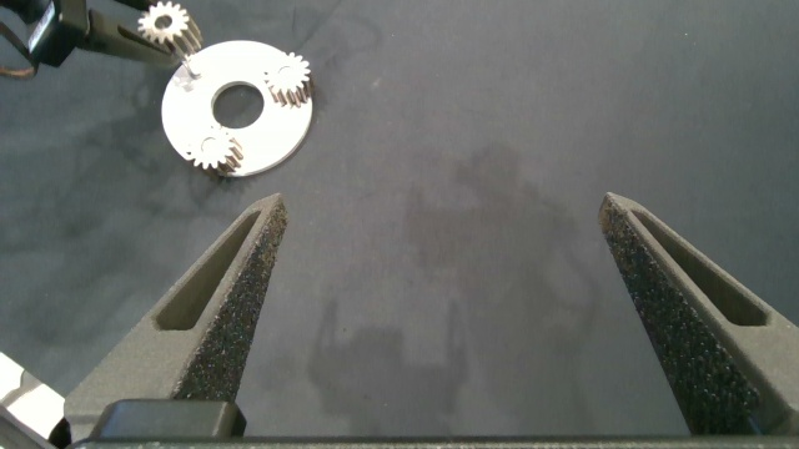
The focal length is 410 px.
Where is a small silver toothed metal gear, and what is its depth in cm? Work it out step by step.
Position in the image: (215, 155)
Edge pixels: (203, 168), (233, 138)
Span in pixels = sqrt((233 - 203)**2 + (168 - 138)**2) = 42 px
Actual span ~ 3.8 cm
Depth = focal length * actual span / span in pixels = 410 * 3.8 / 42 = 37.1 cm
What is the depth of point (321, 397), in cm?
33.5
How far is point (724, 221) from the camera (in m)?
0.39
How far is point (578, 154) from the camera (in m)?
0.40
